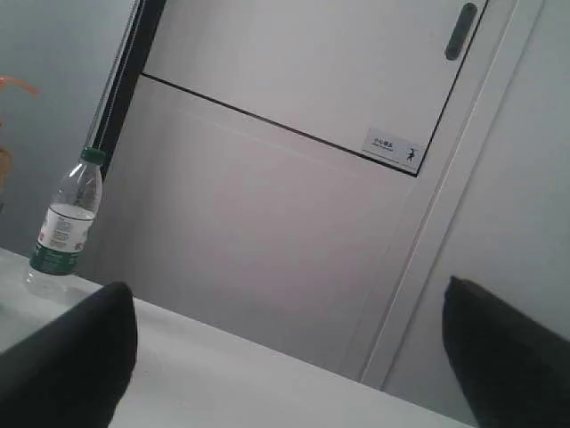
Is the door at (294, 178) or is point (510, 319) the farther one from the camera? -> the door at (294, 178)
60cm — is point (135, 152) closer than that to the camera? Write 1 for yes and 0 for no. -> 0
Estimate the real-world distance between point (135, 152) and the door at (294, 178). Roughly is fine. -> 38cm
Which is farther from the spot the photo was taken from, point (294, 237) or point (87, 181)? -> point (294, 237)
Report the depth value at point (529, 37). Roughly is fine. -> 97cm
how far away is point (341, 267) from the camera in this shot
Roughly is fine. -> 102cm
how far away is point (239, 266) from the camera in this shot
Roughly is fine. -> 104cm
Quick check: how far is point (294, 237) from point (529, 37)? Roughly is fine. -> 68cm
